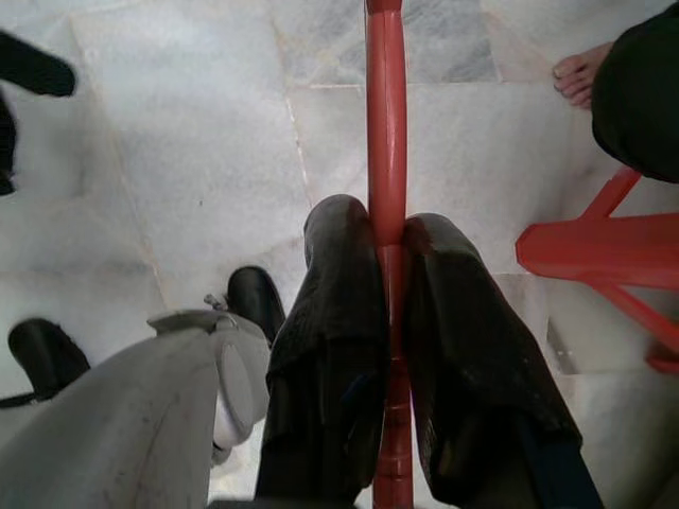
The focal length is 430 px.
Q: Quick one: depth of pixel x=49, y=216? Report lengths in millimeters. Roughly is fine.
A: It's roughly 612 millimeters from the lens.
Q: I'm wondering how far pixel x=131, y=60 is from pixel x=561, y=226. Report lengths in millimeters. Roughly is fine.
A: Around 654 millimeters, point to point.
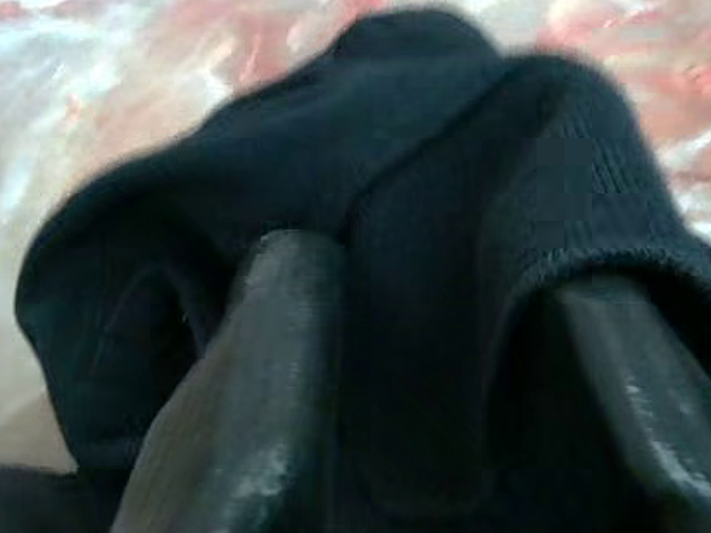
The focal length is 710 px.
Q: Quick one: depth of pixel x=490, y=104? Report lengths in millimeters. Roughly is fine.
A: It's roughly 108 millimeters from the lens.
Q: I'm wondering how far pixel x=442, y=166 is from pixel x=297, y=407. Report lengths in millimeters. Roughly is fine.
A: Around 54 millimeters, point to point.
